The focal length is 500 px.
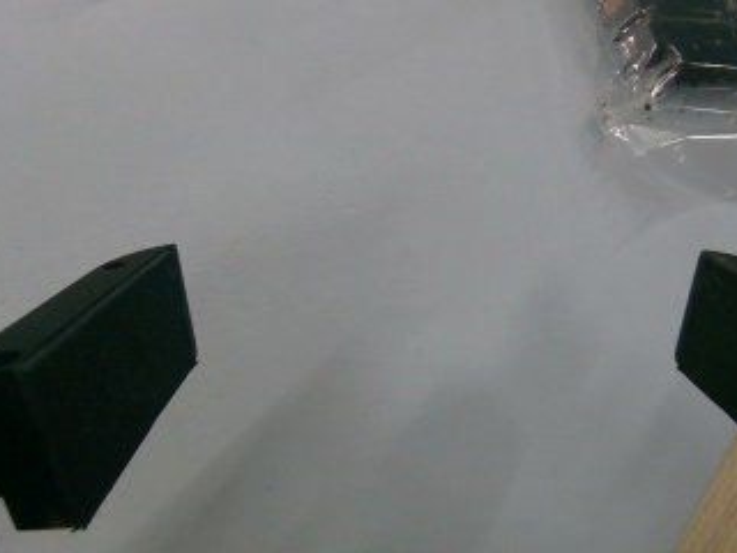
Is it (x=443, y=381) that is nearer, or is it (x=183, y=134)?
(x=443, y=381)

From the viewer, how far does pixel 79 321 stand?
6.6cm

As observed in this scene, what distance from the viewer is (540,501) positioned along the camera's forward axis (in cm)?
11.3

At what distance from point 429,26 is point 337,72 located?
0.164ft

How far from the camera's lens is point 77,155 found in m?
0.178

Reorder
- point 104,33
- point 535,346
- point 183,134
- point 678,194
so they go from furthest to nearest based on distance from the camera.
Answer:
point 104,33
point 183,134
point 678,194
point 535,346

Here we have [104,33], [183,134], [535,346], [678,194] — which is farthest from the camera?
[104,33]

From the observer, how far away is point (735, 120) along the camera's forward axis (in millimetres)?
179

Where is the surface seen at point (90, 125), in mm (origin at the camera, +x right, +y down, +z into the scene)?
(-100, -55, 187)

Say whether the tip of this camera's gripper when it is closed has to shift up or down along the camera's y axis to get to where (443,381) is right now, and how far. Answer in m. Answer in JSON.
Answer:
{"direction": "down", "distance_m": 0.025}

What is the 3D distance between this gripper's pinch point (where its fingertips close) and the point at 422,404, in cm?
3.4

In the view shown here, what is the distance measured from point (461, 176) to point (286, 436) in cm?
10.0

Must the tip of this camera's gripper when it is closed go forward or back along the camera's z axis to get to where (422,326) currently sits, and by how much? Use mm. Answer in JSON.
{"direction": "forward", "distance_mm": 28}

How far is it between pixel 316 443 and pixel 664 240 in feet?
0.397

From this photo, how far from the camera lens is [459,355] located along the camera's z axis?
133 mm

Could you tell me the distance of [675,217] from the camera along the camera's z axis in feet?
0.511

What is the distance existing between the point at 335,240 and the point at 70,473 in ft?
0.332

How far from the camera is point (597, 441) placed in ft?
0.392

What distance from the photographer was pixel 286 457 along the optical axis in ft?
0.396

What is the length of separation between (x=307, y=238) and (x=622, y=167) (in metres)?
0.111

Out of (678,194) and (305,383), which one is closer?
(305,383)

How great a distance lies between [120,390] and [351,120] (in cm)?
13.6

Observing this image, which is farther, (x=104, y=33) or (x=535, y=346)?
(x=104, y=33)

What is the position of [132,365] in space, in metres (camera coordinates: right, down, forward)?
(-0.035, 0.013, 0.076)

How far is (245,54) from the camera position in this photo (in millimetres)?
207

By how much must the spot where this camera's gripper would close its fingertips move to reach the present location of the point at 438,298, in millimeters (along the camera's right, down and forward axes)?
(3, 4, 32)

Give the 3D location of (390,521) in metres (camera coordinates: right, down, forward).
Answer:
(0.005, 0.055, 0.112)
